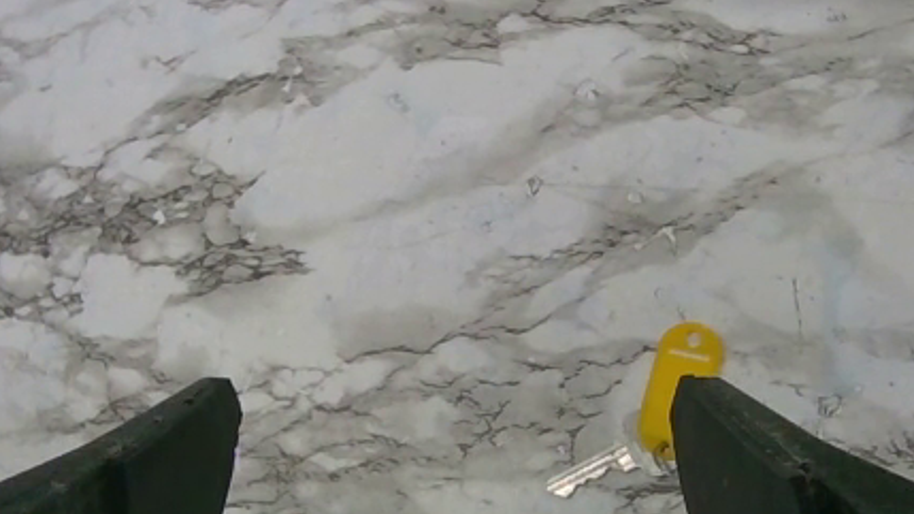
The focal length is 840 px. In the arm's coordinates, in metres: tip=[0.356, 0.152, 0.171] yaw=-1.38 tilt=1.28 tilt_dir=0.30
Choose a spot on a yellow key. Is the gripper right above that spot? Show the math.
Yellow key: pixel (689, 348)
Going straight down, the gripper lands at: (622, 500)
Gap right in the image: about 0.028 m
Gap up in the image: about 0.050 m
Image right, in the arm's axes = (cos(yaw), sin(yaw)) = (cos(-1.38), sin(-1.38)) = (0.190, -0.982)
Image up, in the arm's axes = (-sin(yaw), cos(yaw)) = (0.982, 0.190)
Move = gap right * image right + gap up * image up = 0.028 * (0.190, -0.982) + 0.050 * (0.982, 0.190) = (0.054, -0.018) m
New position = tip + move = (0.356, 0.152) + (0.054, -0.018) = (0.410, 0.134) m
Distance to move = sqrt(0.054^2 + (-0.018)^2) = 0.057 m
Lined up (within 0.02 m)? 0.057 >= 0.02, so no
